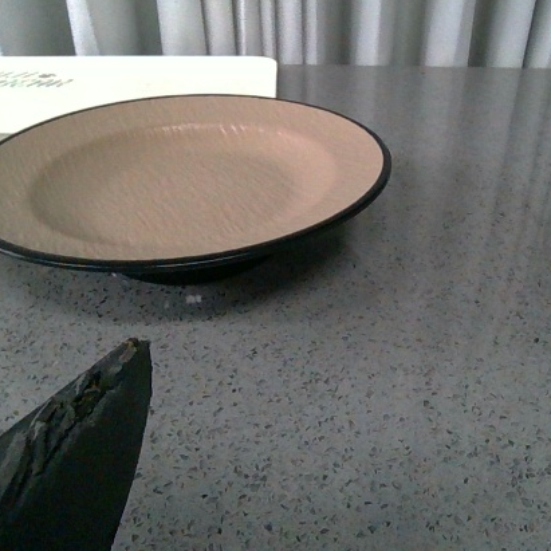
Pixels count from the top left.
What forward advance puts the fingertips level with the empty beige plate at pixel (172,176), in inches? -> About 9.0 inches, forward only.
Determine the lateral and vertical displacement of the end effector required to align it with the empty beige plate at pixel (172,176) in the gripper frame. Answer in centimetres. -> The alignment correction needed for the empty beige plate at pixel (172,176) in the gripper frame is 9.6 centimetres to the left and 6.4 centimetres down.
